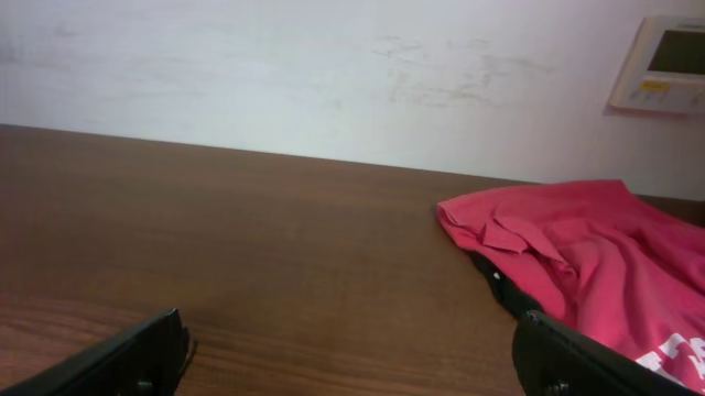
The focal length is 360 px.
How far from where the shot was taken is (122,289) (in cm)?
33.2

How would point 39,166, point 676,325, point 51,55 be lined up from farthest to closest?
point 51,55
point 39,166
point 676,325

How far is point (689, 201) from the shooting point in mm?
587

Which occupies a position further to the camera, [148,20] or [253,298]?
[148,20]

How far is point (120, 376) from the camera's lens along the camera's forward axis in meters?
0.069

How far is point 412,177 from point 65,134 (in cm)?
63.6

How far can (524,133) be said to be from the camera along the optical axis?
574 millimetres

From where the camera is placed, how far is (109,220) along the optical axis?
1.404 ft

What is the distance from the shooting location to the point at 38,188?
0.480 meters

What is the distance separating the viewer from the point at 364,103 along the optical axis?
1.909ft

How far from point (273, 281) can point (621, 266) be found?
0.341m

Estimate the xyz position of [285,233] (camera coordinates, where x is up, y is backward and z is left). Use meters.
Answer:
(-0.044, -0.430, 0.076)

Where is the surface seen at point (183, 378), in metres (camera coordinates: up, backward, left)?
(-0.133, -0.260, 0.122)

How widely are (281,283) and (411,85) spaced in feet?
1.214

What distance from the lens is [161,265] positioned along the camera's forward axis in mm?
366

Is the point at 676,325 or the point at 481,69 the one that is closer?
the point at 676,325

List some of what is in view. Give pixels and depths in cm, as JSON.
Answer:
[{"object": "wall panel", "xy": [671, 64], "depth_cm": 49.1}, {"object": "pale wall", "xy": [277, 77], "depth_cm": 57.8}, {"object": "red shirt", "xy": [573, 248], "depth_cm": 37.8}]

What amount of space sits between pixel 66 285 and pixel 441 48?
0.541m
